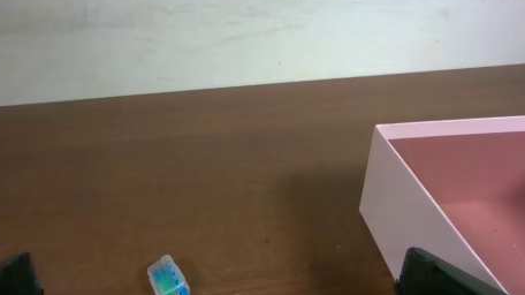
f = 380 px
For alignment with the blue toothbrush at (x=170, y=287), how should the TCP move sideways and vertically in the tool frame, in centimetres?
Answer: left 3.8 cm and down 14.8 cm
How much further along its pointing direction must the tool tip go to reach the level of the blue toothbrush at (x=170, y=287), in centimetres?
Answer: 12.8 cm
